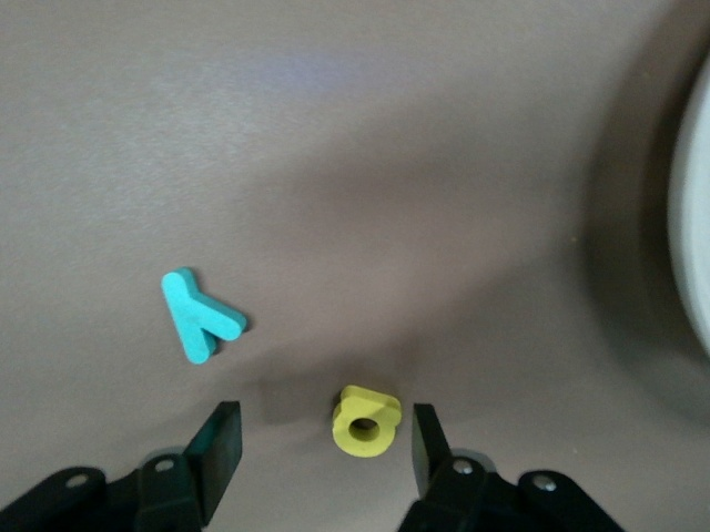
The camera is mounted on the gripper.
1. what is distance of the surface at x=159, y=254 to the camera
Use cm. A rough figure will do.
15 cm
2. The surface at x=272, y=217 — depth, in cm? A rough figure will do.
15 cm
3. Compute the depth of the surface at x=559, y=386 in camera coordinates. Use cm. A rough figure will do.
17 cm
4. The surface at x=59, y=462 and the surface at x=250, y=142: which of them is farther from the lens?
the surface at x=59, y=462
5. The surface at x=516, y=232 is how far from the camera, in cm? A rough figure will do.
15 cm
